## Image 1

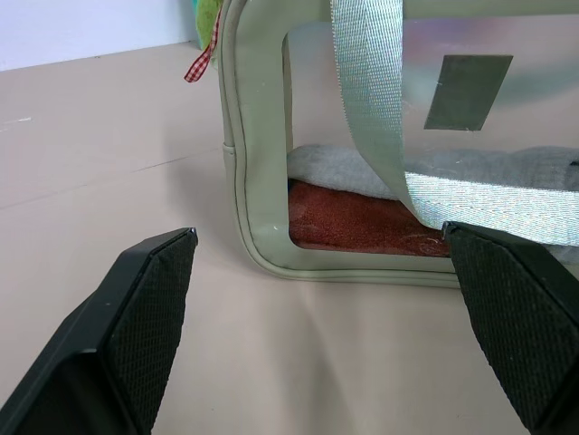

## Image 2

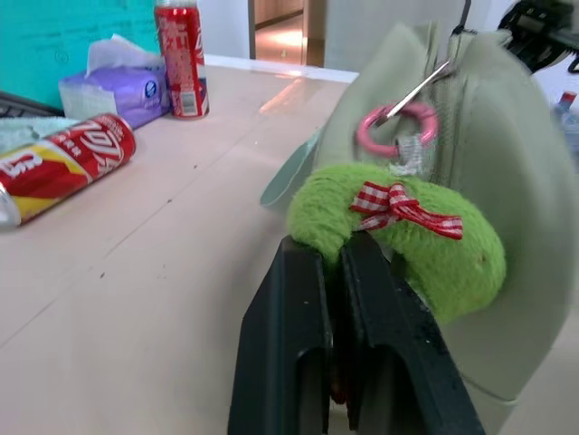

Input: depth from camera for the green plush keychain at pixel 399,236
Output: 3.3 in
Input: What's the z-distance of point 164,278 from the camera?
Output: 10.1 in
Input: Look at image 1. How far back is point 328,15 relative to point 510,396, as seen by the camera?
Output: 2.4 in
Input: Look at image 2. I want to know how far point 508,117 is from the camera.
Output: 4.2 in
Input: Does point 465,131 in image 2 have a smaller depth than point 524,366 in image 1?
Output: no
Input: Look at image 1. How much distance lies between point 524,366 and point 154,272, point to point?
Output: 3.0 in
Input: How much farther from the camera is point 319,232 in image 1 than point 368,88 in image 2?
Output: 2.8 in
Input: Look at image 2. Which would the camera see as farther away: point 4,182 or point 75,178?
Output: point 75,178
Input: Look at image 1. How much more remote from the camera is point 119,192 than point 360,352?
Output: 4.0 in
